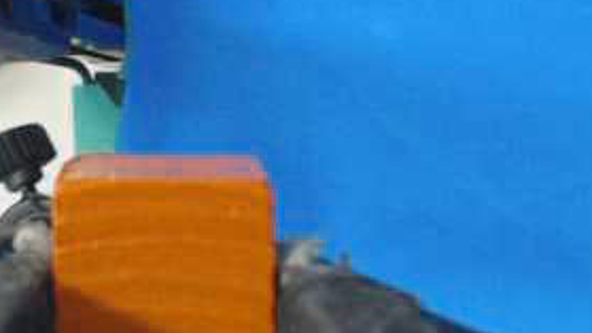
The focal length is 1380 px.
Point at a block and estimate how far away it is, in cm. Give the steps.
Location: (166, 242)
Opposite edges: (56, 272), (274, 272)
Span in pixels = 274 - 56 = 218 px
Physical span ≈ 2.4 cm
Distance from the camera = focal length * physical span / span in pixels = 1380 * 2.4 / 218 = 15.2 cm
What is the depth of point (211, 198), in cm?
15.0
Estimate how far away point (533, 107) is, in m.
0.401
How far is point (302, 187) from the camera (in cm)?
41.5
